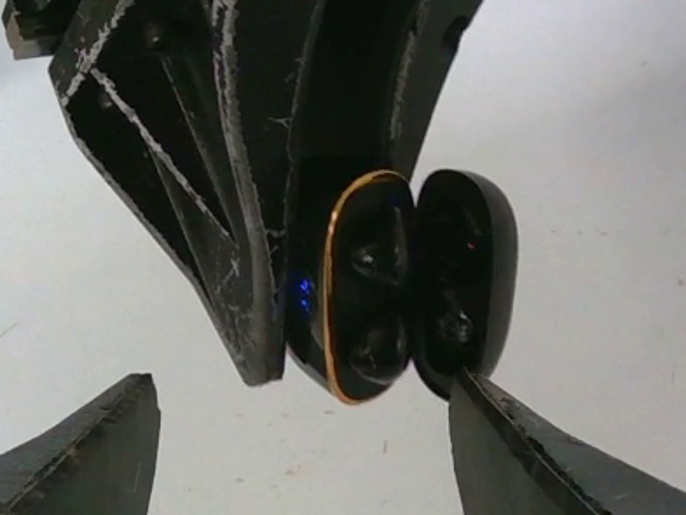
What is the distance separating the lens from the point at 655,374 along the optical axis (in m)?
0.46

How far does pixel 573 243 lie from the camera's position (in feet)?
1.54

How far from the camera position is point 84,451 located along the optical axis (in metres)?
0.10

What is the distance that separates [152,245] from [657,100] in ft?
1.09

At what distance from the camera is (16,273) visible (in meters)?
0.41

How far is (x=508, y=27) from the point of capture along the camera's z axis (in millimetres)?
494

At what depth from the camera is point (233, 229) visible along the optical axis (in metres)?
0.16

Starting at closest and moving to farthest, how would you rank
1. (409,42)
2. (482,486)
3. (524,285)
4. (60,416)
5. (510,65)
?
(482,486)
(409,42)
(60,416)
(524,285)
(510,65)

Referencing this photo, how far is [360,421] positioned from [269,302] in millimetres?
280

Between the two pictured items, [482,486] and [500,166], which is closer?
[482,486]

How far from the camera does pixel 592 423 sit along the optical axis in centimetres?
44.7

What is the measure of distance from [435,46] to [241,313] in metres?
0.07

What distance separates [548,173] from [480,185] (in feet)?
1.11

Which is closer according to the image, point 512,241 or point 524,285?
point 512,241

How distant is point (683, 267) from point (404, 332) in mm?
373

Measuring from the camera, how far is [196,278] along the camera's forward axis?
17.8 centimetres

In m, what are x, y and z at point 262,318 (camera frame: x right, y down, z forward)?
(-0.018, 0.014, 0.164)

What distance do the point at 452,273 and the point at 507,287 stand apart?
0.038 feet

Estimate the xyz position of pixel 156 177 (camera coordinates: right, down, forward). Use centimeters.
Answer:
(-4.4, -1.9, 17.7)

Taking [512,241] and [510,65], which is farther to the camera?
[510,65]

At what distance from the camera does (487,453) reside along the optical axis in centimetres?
11.7

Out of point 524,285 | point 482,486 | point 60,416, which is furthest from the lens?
point 524,285

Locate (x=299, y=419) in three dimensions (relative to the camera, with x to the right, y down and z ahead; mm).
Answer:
(-25, 92, 421)
